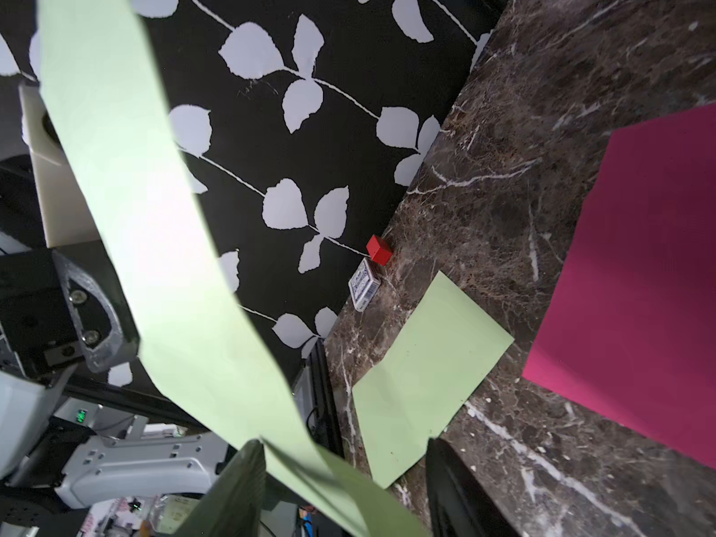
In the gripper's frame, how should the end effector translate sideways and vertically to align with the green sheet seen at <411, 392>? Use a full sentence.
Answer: To line the gripper up with the green sheet seen at <411, 392> in its own frame, it should move 7.8 centimetres to the right and 18.3 centimetres down.
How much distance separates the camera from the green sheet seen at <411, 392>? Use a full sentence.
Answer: Relative to the camera, the green sheet seen at <411, 392> sits at a depth of 35.2 centimetres.
